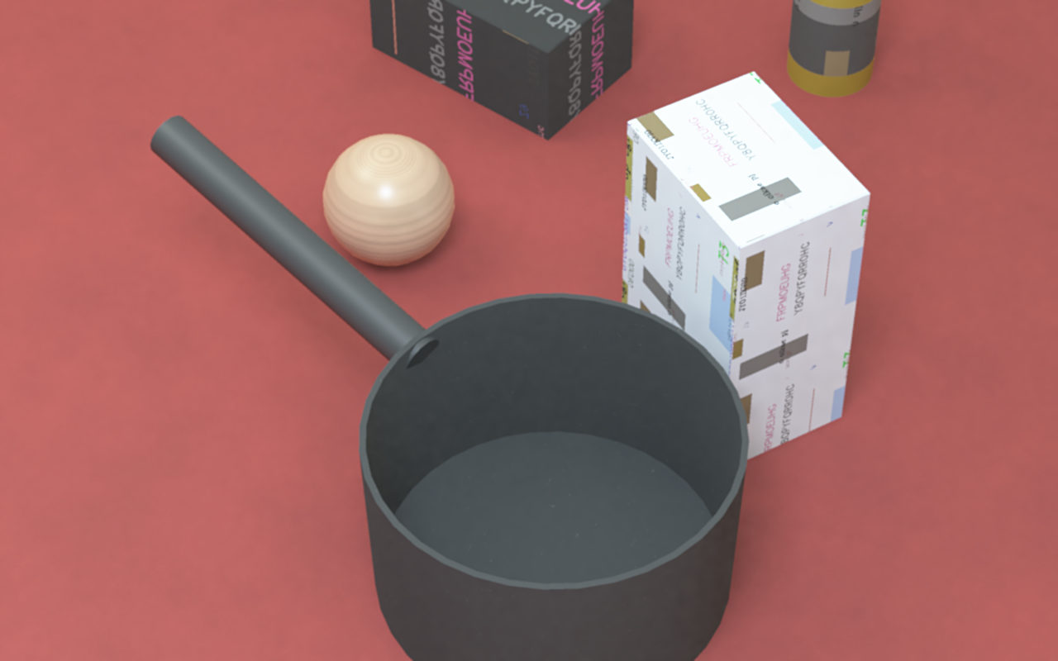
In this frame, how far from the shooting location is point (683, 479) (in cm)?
122.8

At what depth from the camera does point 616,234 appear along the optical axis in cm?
134.6

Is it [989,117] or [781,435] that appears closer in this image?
[781,435]

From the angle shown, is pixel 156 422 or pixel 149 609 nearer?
pixel 149 609

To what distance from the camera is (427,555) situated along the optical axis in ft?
3.559

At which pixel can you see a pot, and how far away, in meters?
[523, 457], 1.238 meters

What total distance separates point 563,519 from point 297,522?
0.410 feet

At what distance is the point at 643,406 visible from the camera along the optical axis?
1218mm

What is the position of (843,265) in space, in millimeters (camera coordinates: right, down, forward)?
(143, -29, 1175)

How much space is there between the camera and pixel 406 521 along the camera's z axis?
1.212m

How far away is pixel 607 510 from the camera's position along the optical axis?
3.989 ft

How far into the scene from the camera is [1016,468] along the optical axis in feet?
4.061

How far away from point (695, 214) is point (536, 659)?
8.26 inches

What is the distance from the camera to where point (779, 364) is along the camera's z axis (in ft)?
3.941

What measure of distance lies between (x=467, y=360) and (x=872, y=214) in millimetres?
271

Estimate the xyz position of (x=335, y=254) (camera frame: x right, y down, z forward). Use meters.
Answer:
(-0.089, -0.035, 1.191)

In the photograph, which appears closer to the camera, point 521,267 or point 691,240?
point 691,240

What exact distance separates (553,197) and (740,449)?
0.274m
